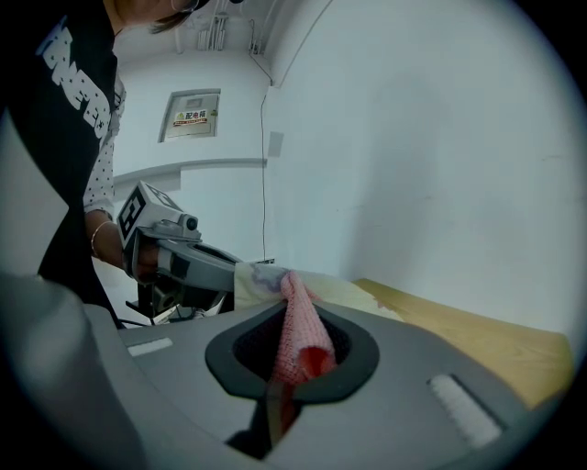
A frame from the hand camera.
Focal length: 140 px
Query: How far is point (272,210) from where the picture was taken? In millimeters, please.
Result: 1092 mm
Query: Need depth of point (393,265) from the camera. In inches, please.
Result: 13.6 in
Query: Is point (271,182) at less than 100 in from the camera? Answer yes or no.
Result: yes
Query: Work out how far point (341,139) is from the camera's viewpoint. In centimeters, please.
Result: 44.8 cm
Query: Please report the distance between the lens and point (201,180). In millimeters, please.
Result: 870 mm
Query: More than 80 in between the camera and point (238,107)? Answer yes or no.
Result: no
